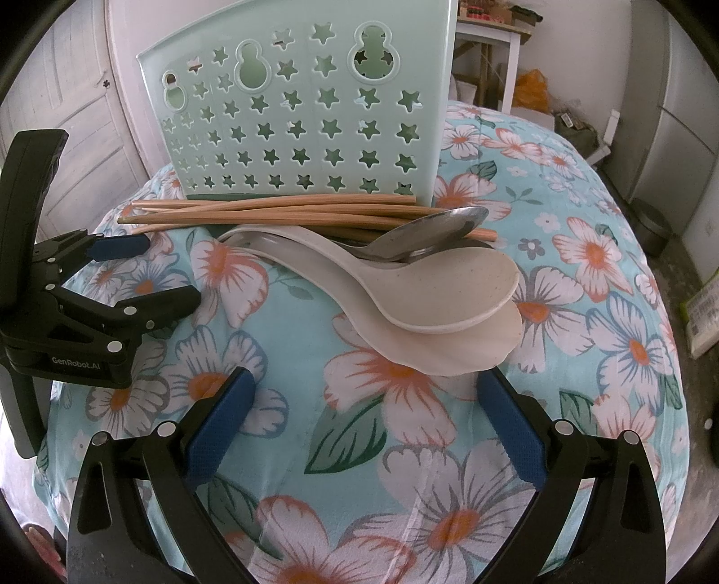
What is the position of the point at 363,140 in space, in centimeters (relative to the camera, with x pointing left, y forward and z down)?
(0.2, 11.0, -6.9)

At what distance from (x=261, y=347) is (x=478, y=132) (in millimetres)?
256

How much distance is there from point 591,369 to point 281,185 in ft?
0.587

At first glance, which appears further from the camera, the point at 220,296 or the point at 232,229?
the point at 232,229

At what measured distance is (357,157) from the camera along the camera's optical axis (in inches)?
4.63

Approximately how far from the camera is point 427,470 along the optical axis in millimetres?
76

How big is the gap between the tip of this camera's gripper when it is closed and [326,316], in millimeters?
41

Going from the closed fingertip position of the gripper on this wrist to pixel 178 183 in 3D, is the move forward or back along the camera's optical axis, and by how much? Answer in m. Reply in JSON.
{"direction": "forward", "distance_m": 0.054}

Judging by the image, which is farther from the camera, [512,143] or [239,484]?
[512,143]

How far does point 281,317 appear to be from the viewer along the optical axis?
0.104m

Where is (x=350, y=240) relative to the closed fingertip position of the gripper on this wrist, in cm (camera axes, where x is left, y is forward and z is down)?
(0.9, 0.9, -6.4)

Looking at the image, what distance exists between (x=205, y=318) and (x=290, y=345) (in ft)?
0.147

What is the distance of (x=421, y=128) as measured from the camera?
99mm

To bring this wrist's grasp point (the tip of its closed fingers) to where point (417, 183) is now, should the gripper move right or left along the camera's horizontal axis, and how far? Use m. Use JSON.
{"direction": "right", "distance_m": 0.023}

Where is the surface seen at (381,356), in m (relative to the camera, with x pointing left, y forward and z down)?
(-0.005, 0.098, 0.022)

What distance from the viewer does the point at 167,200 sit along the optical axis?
0.162 meters

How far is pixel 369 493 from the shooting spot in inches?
2.83

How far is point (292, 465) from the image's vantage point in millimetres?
77

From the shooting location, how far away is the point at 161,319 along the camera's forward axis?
9.7 cm

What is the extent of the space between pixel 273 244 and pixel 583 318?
0.153 m

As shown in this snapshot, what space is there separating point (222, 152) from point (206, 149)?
1.2 cm

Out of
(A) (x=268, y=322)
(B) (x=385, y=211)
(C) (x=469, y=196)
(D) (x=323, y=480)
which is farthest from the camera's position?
(C) (x=469, y=196)

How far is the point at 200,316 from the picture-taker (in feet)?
0.352

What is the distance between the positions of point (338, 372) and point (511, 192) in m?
0.159

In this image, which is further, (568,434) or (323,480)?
(323,480)

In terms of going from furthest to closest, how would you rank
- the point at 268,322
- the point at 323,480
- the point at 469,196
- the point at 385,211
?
the point at 469,196
the point at 385,211
the point at 268,322
the point at 323,480

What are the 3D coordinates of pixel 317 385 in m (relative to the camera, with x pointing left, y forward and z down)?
(0.017, 0.091, 0.031)
